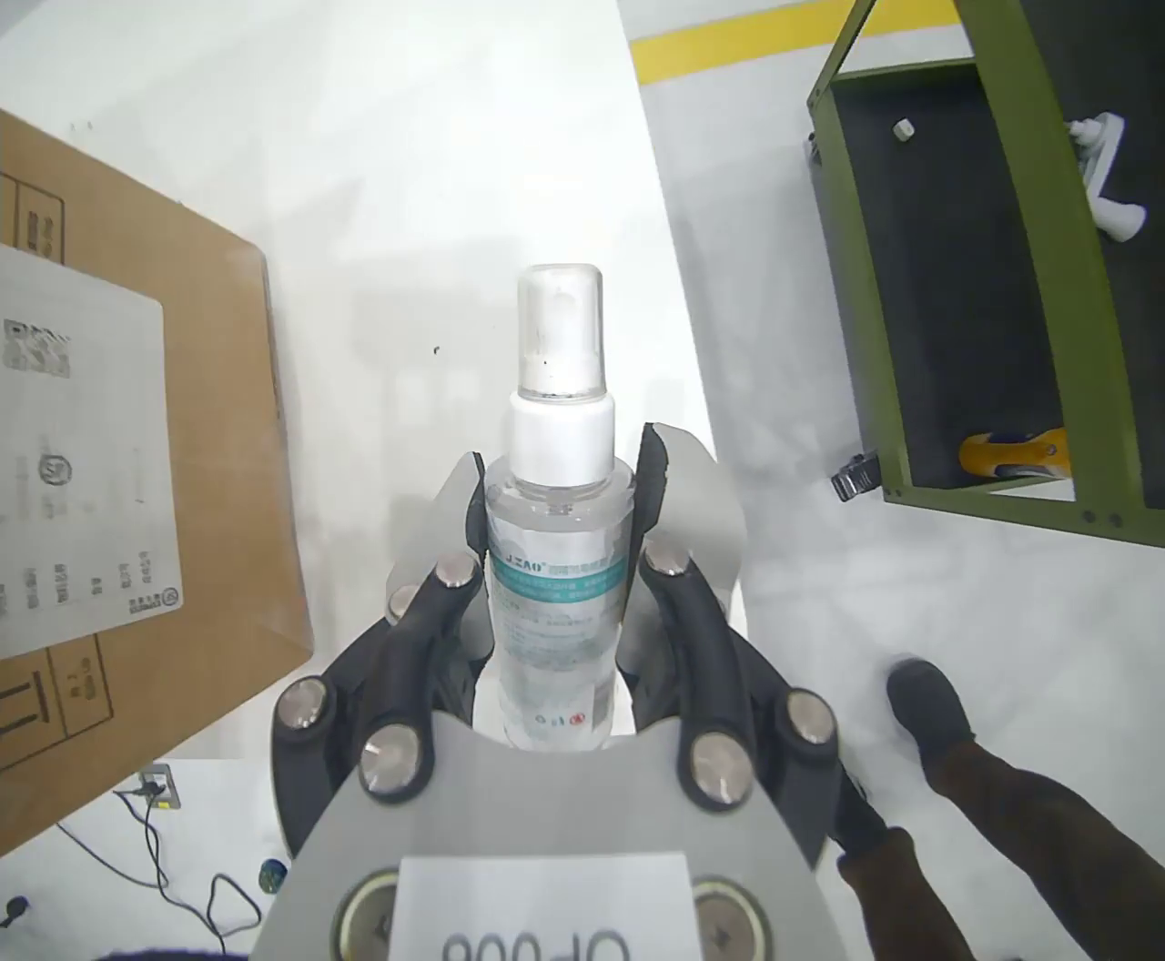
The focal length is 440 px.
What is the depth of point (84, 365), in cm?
15.0
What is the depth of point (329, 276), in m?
0.237
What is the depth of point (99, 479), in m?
0.151
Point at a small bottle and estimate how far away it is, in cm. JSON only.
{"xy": [560, 495], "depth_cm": 10.1}
